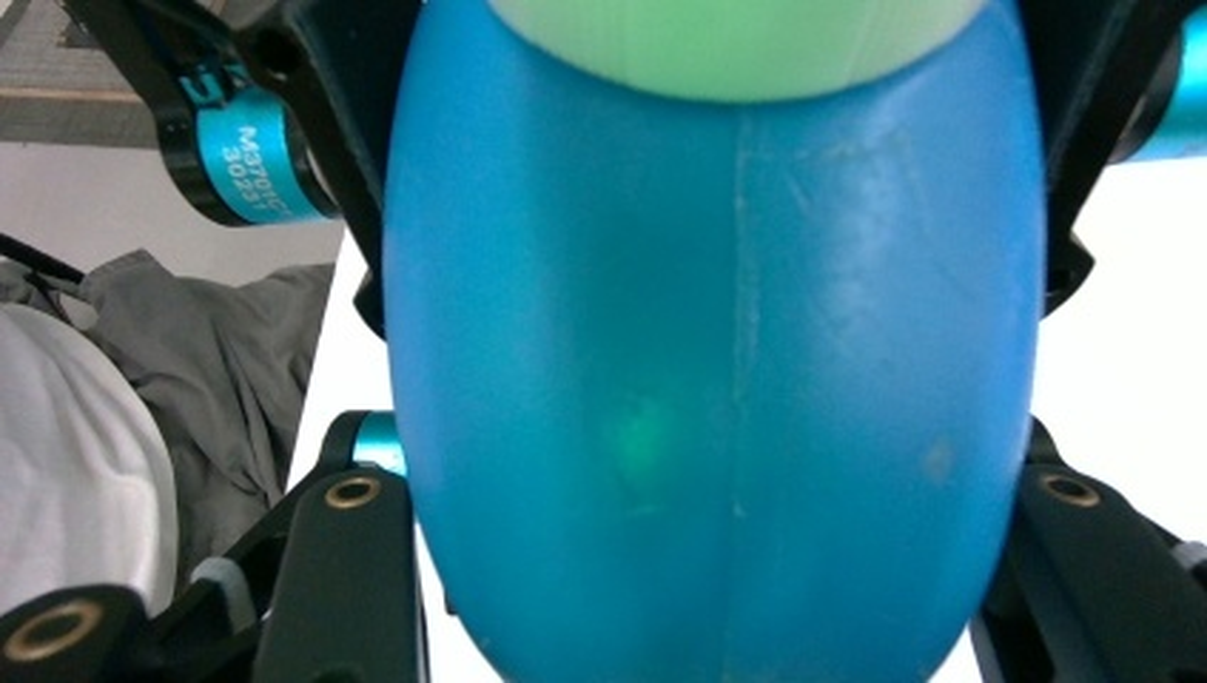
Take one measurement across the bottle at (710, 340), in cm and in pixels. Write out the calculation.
True size ≈ 6.3 cm
Edges: (391, 340), (1034, 340)
Size in the image = 1034 - 391 = 643 px
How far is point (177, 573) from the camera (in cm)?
32.9
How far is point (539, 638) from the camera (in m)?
0.065
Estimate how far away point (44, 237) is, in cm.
117.3
